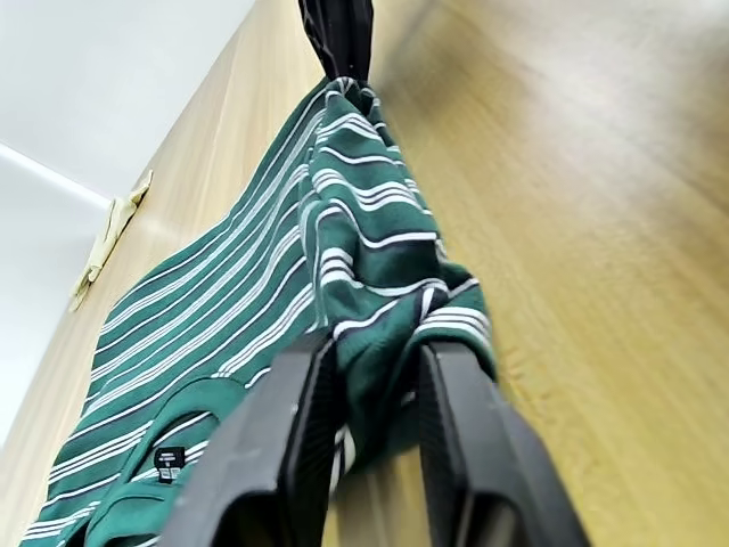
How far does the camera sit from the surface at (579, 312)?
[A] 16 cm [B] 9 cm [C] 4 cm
[B]
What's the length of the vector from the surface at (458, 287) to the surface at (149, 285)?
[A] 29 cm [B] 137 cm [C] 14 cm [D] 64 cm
[A]
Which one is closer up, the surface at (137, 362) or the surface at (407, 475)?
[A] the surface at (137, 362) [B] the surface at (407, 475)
[B]
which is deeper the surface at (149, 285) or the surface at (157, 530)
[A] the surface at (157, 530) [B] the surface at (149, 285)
[B]
